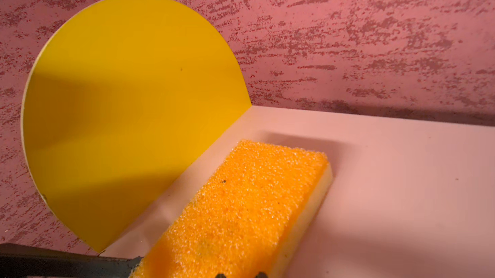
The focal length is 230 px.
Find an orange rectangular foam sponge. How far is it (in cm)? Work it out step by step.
Pixel: (235, 234)
Edge pixels: (179, 216), (286, 266)
Size in the image = sqrt((286 - 179)**2 + (266 - 216)**2) = 118 px
True size ~ 6.7 cm
Depth = focal length * true size / size in the image = 230 * 6.7 / 118 = 13.1 cm
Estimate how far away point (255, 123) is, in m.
0.24
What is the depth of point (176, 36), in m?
0.18
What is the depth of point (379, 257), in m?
0.11
